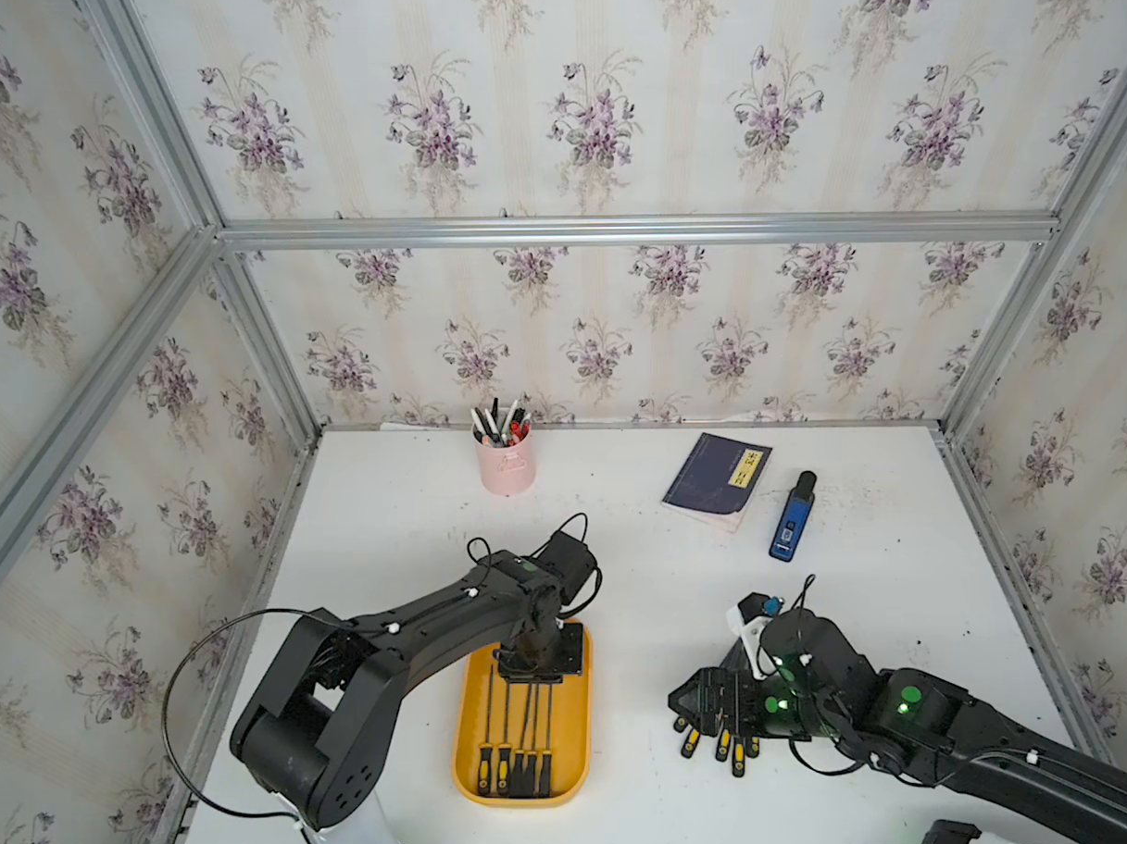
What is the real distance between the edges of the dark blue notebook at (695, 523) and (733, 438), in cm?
19.4
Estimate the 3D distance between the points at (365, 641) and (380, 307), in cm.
73.2
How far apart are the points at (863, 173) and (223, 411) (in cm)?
98.8
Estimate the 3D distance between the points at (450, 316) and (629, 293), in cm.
29.2
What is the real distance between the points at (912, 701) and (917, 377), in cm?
80.2
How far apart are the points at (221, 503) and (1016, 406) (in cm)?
125.2
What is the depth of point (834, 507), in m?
1.118
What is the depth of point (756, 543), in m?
1.068
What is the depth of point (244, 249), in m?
0.973
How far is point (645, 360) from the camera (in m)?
1.172
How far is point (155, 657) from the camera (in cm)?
83.3
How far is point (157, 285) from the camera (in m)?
0.842
